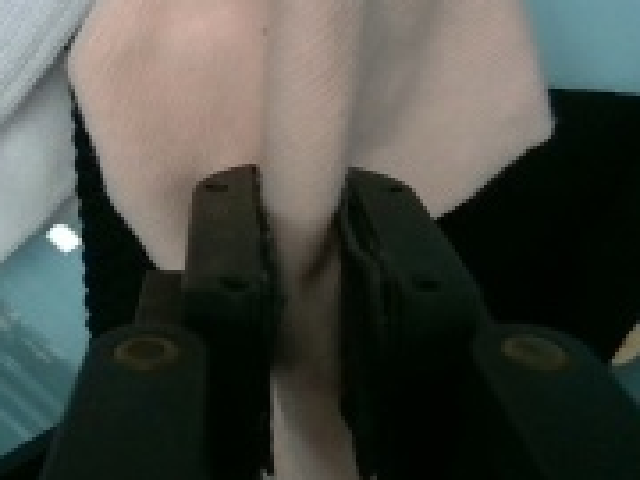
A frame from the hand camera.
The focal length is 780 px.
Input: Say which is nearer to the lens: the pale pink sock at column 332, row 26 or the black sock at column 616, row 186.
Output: The pale pink sock is nearer the lens.
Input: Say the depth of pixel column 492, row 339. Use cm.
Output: It's roughly 8 centimetres from the lens.
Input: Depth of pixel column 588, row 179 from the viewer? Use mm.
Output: About 136 millimetres from the camera.
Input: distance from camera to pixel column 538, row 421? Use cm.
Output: 7 centimetres from the camera.
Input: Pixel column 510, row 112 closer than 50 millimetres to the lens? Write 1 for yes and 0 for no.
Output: 0
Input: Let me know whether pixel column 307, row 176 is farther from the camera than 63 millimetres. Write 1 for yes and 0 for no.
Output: 1
